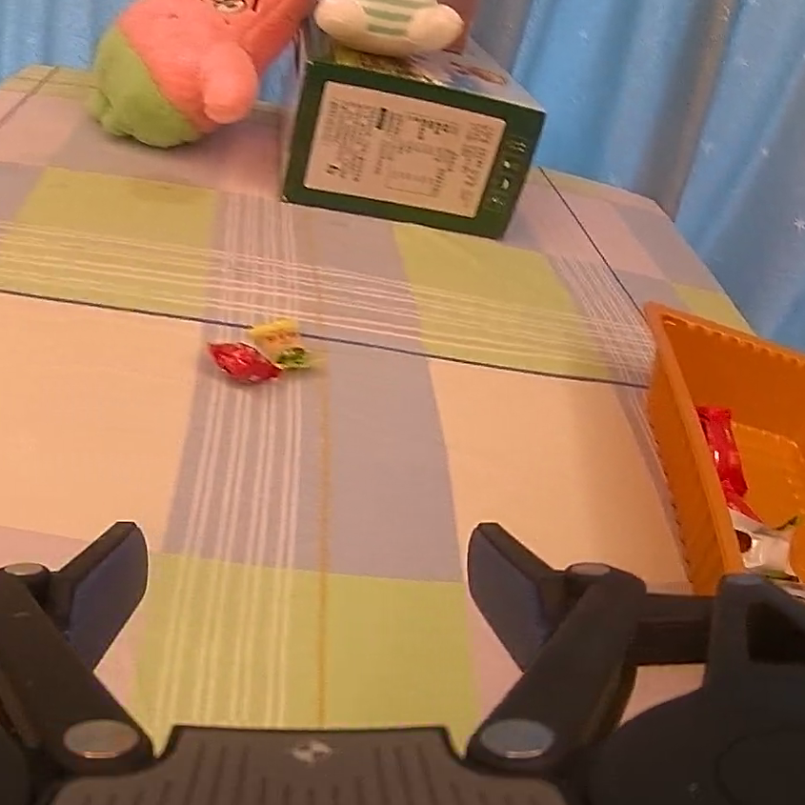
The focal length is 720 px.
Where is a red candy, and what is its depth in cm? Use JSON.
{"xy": [235, 359], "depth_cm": 40.5}
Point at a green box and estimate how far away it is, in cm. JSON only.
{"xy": [432, 140], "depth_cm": 56.0}
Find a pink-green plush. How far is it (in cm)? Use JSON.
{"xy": [183, 58], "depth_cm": 56.5}
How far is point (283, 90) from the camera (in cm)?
73.5
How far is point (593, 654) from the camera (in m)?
0.075
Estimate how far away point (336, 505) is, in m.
0.360
